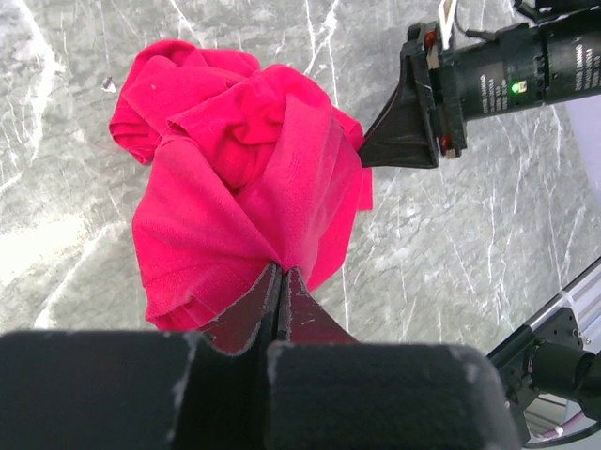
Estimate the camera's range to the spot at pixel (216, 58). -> 11.3 inches or so.
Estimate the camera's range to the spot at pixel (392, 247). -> 15.8 inches or so.
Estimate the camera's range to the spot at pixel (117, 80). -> 11.6 inches or so.
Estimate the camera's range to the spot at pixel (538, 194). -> 20.2 inches or so.
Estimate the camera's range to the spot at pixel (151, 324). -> 11.5 inches or so.
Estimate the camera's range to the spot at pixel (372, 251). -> 15.3 inches or so.
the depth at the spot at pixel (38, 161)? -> Roughly 10.6 inches from the viewpoint.
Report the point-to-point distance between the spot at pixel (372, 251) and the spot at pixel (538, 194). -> Approximately 11.7 inches.
